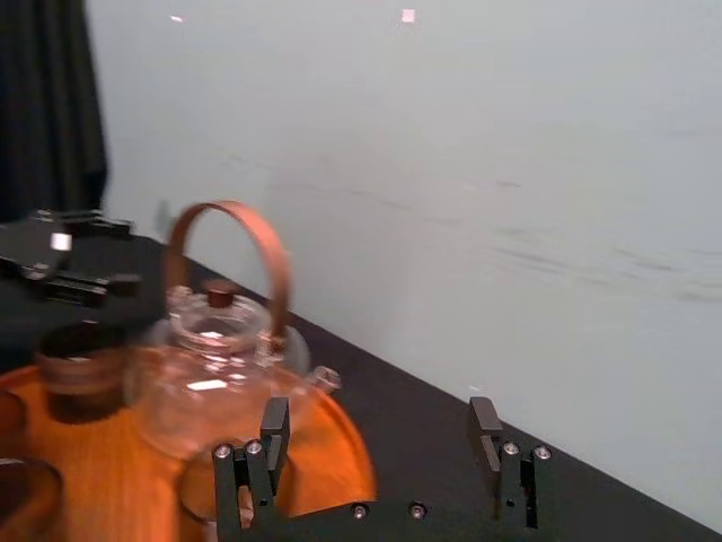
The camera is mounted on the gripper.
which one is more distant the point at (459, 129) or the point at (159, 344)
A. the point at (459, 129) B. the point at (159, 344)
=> A
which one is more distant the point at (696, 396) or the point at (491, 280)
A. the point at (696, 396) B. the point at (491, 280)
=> B
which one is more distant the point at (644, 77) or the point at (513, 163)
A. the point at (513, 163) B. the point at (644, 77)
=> A
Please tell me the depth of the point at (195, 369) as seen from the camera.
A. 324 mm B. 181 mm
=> A
